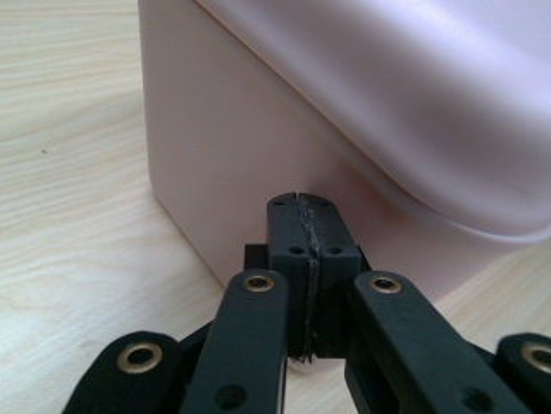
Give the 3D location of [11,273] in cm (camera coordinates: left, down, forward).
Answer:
(12.5, 3.1, 17.3)

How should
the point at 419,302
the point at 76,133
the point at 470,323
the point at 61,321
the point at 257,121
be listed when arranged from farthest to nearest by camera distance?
the point at 76,133 > the point at 470,323 > the point at 61,321 > the point at 257,121 > the point at 419,302

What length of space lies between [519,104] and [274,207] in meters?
0.056

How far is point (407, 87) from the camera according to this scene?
0.072 metres

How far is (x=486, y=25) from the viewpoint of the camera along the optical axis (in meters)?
0.074

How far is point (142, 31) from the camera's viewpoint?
15.2 cm

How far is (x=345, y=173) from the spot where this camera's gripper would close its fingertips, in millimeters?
30

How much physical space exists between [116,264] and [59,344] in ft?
0.142

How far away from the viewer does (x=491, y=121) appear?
0.218ft

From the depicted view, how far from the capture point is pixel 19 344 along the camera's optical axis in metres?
0.156

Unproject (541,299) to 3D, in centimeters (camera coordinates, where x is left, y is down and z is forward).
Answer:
(-16.6, 5.7, 23.5)

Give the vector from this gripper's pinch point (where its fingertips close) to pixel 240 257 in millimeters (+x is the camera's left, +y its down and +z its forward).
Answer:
(23, 15, 55)

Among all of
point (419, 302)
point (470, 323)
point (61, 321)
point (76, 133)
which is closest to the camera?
point (419, 302)

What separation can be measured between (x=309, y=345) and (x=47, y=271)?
0.493ft

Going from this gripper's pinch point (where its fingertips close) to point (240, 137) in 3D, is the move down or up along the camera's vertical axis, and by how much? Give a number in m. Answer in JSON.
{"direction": "up", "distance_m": 0.030}

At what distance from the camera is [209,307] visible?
0.605 ft

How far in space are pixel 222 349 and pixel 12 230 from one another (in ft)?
0.591

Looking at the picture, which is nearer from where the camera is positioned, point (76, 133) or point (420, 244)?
point (420, 244)

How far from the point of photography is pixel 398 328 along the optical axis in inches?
2.44

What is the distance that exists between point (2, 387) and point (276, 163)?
0.468ft

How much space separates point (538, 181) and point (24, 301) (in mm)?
196

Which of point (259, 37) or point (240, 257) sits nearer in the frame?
point (259, 37)

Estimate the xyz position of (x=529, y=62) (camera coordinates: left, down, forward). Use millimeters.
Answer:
(-46, -26, 69)

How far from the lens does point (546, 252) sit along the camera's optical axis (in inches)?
10.38

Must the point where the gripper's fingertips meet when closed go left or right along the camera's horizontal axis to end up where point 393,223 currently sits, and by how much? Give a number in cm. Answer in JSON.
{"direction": "right", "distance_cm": 2.0}

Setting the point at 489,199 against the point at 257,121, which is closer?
the point at 489,199

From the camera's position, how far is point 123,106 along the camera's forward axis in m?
0.259
